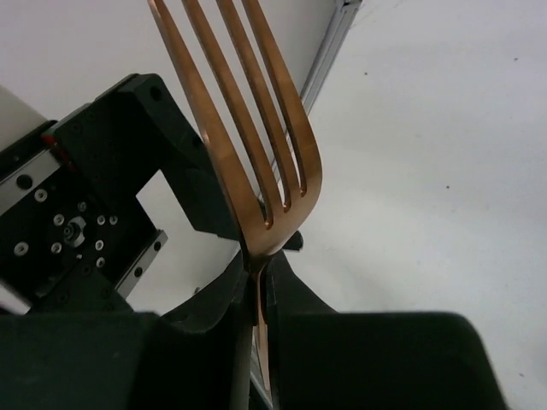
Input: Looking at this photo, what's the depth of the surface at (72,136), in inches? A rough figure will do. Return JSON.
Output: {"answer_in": 6}
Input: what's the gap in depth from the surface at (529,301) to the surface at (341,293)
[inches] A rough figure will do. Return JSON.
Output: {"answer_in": 7}
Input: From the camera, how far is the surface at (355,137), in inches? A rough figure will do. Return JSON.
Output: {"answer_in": 21}
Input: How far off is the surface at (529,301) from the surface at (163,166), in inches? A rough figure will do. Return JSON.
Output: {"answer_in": 13}
